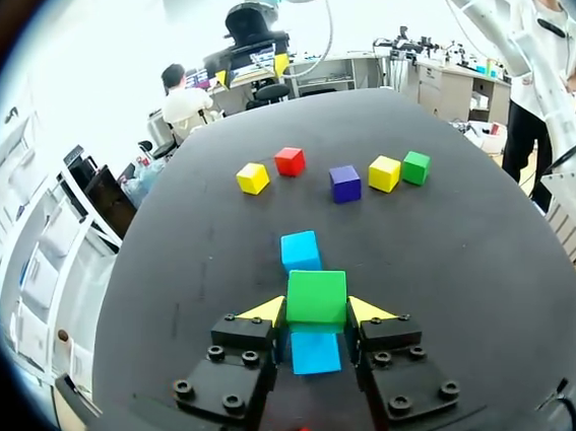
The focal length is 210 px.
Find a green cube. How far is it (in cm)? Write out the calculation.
Location: (317, 295)
Edges: (287, 296), (347, 299)
Size in the image = √((347 − 287)² + (299 − 296)²) = 60 px
Real size ≈ 3.1 cm
Depth = focal length × real size / size in the image = 210 × 3.1 / 60 = 10.8 cm
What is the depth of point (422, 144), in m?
0.33
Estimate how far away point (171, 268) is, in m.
0.22
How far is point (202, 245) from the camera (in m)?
0.24
